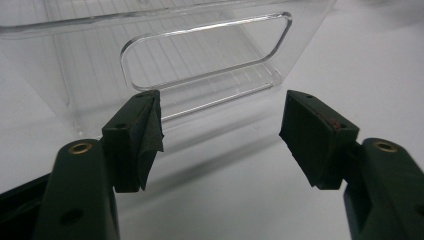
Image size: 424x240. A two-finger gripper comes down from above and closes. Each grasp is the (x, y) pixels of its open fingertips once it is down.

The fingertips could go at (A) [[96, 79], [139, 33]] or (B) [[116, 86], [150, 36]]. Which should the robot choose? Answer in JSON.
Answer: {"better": "B", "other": "slips"}

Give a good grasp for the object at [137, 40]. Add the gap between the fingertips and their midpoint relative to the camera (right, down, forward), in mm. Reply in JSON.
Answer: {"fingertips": [[105, 48], [148, 81]], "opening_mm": 43, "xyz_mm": [-60, -39, 152]}

